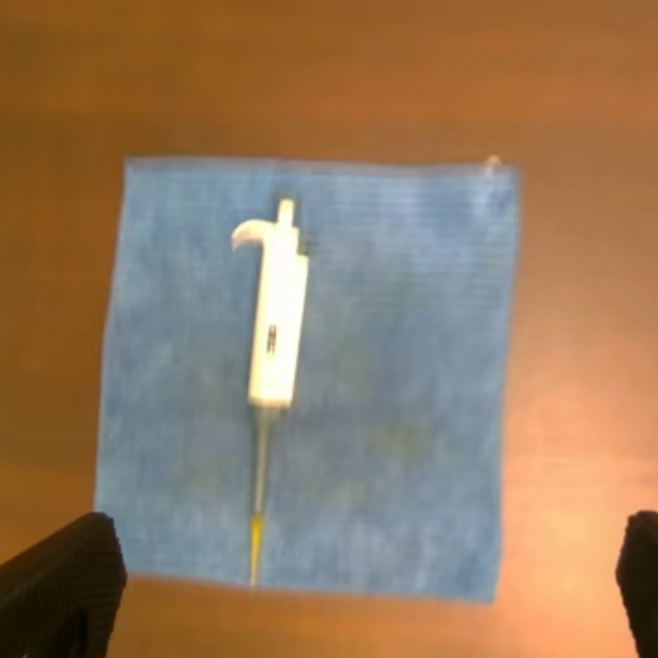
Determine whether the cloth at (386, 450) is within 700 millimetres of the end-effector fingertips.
Yes
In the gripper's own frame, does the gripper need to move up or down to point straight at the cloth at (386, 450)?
Down
